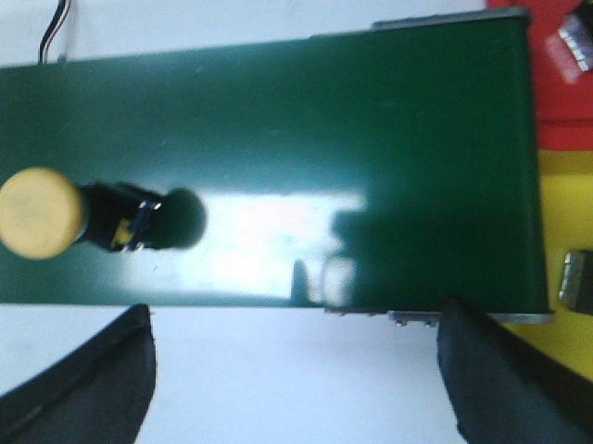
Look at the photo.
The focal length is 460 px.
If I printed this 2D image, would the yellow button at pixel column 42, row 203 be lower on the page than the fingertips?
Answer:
No.
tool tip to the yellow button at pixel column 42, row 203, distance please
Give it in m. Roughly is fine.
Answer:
From the fingertips, the distance to the yellow button at pixel column 42, row 203 comes to 0.13 metres.
